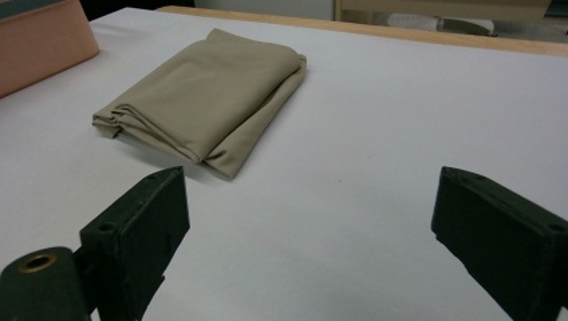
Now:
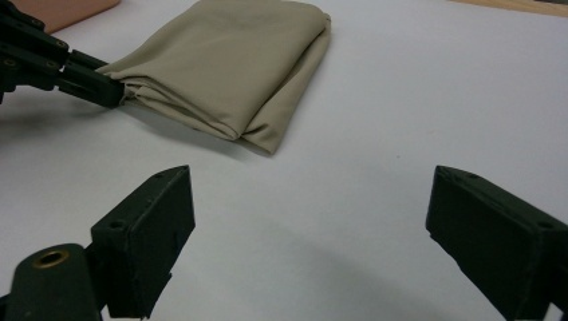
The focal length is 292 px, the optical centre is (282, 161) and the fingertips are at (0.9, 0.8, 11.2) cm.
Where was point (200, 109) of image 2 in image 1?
[169, 135]
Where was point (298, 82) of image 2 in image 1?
[264, 114]
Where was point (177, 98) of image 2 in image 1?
[152, 125]
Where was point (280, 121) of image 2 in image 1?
[240, 148]
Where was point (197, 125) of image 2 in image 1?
[167, 150]
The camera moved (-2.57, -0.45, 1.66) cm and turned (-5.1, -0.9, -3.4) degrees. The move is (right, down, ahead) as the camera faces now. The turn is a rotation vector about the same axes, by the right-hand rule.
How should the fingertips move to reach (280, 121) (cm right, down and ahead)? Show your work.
In image 1: (240, 148)
Lens distortion: small
Corrected for the turn = (240, 148) rotated by (5.1, 0.9, 3.4) degrees = (246, 119)
Disparity in x = 246 - 280 = -34 px
Pixels from centre = 246 - 282 = -36 px
Depth = (focal length * move right - pixels from centre * move ahead) / disparity = (292 * (-2.57) - (-36) * 1.66) / (-34) = (-750.44 - (-59.76)) / (-34) = -690.68 / (-34) = 20.3 cm
Right of the camera = (x - centre x) * depth / focal length = (280 - 282) * 20.3 / 292 = -0.1 cm
Down from the camera = (y - centre y) * depth / focal length = (121 - 161) * 20.3 / 292 = -2.8 cm
From the fingertips = (right, down, depth) - fingertips = (-0.1, -2.8, 20.3) - (0.9, 0.8, 11.2) = (-1.0, -3.6, 9.1) cm
Is that point where the fingertips would close? no
